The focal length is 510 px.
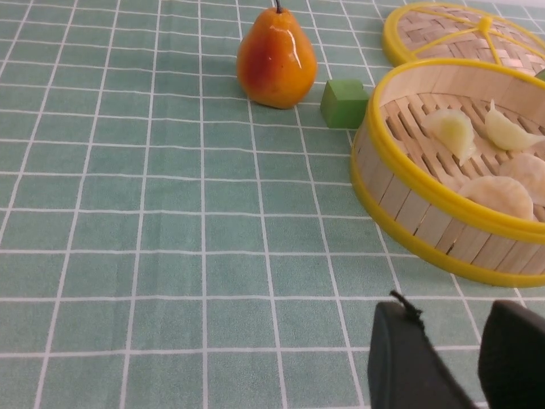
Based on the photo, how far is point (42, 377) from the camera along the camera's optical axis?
29.6 centimetres

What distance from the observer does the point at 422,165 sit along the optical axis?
0.439m

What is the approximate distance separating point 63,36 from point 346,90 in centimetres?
31.4

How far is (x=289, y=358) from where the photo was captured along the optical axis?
332 millimetres

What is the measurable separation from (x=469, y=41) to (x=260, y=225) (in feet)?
1.302

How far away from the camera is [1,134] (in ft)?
1.423

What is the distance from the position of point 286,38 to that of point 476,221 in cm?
23.6

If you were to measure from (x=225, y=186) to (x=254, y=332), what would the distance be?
0.140 meters

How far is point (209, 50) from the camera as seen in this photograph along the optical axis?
1.917 ft

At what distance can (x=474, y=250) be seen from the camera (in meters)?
0.379

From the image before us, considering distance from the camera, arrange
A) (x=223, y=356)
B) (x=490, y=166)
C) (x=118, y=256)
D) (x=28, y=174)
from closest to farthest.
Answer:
(x=223, y=356) → (x=118, y=256) → (x=28, y=174) → (x=490, y=166)

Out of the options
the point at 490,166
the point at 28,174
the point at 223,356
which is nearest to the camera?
the point at 223,356

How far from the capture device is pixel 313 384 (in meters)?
0.322

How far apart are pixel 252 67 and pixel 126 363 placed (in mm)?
297

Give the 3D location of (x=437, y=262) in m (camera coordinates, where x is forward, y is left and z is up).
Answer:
(0.403, -0.128, -0.045)

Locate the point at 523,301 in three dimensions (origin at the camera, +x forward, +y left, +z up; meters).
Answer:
(0.399, -0.190, -0.074)

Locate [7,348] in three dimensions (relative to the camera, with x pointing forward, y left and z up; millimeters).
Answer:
(305, 161, -87)

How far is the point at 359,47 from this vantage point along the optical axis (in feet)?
2.122

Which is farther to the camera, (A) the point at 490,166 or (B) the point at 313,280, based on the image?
(A) the point at 490,166

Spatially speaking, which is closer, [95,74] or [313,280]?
[313,280]

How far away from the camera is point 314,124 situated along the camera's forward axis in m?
0.517

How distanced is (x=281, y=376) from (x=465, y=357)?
0.130 m
